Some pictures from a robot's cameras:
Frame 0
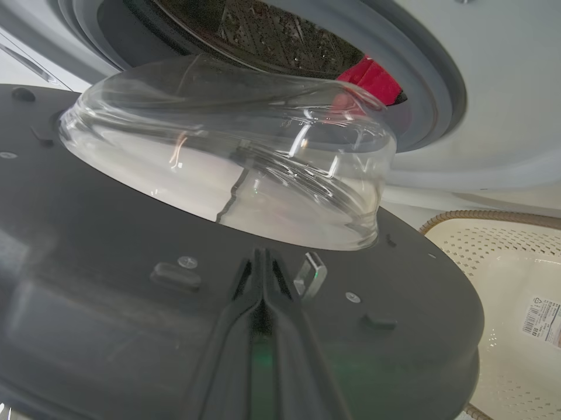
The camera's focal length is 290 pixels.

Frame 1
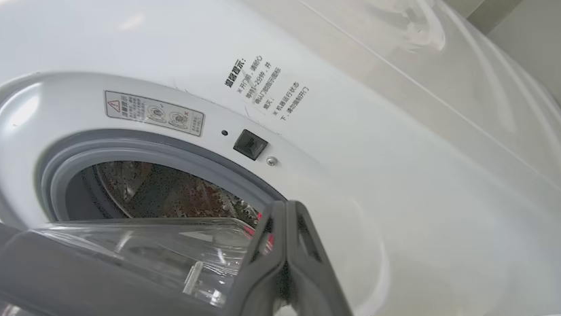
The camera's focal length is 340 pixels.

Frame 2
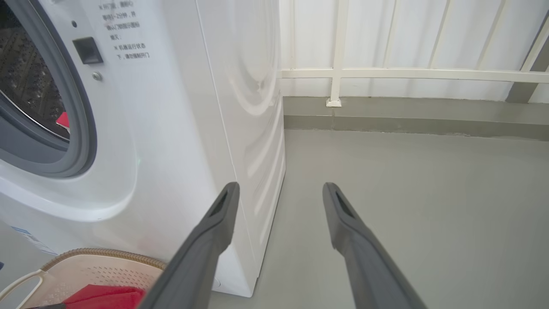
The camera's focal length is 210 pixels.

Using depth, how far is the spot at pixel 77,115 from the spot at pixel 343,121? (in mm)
855 mm
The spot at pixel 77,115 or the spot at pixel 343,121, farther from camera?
the spot at pixel 343,121
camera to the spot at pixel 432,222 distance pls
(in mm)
504 mm
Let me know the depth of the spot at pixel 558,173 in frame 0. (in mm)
241 mm
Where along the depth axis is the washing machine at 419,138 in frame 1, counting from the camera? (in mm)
210 mm
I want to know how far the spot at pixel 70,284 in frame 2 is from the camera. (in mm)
380 mm
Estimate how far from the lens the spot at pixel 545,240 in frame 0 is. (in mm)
375 mm
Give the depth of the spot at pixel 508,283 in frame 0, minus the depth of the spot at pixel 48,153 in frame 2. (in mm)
135 mm
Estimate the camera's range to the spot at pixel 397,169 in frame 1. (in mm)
229 mm
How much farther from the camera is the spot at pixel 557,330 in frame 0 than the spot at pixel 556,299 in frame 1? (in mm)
126 mm
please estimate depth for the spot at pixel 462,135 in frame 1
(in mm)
211 mm
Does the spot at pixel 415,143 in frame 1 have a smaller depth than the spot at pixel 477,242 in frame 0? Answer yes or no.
yes
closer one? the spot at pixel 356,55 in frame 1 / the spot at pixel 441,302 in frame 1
the spot at pixel 356,55 in frame 1
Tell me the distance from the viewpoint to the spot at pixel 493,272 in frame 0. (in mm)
455 mm
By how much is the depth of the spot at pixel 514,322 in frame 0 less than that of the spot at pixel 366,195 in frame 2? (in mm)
142 mm
